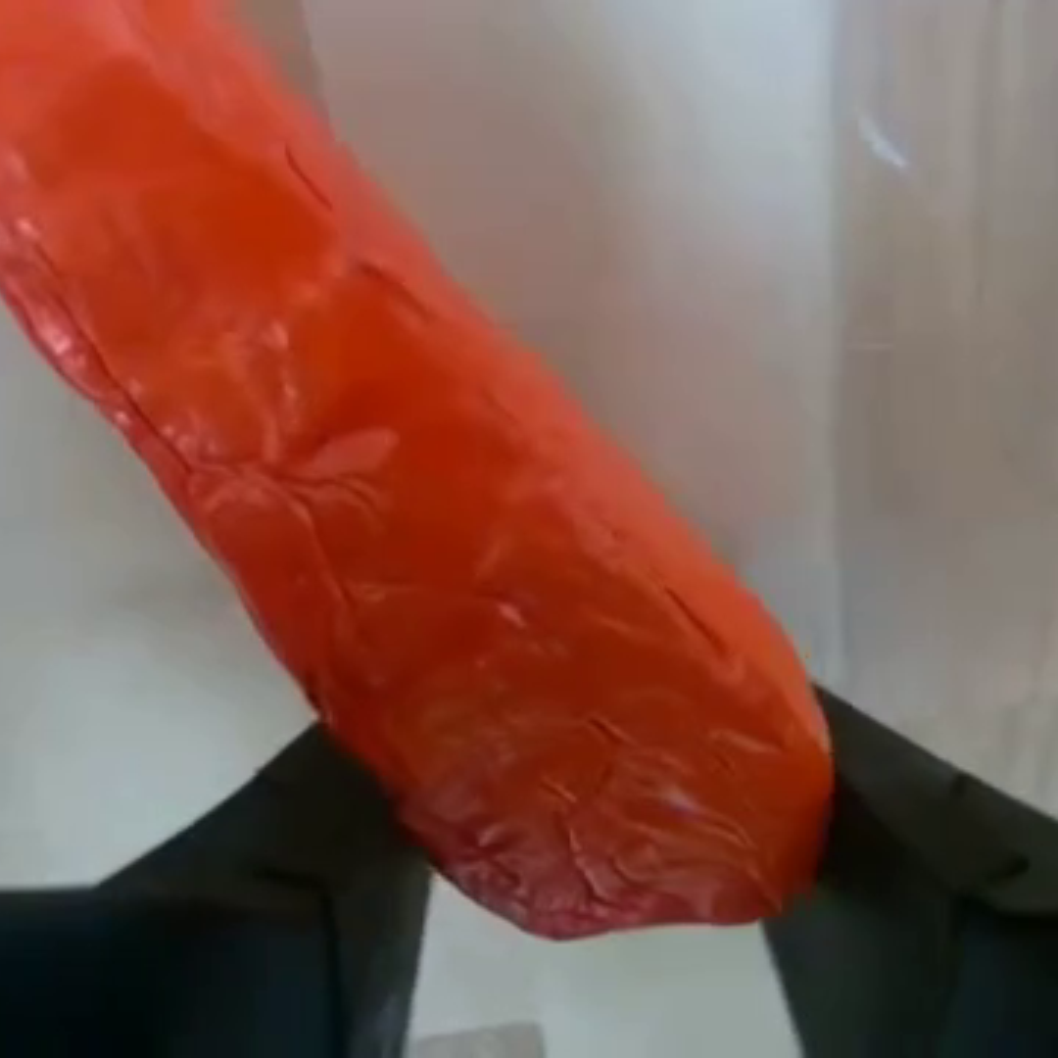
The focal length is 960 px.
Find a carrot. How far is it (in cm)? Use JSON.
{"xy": [539, 659], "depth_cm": 7.1}
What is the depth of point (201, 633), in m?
0.098
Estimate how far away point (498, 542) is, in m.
0.068
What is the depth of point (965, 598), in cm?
10.2
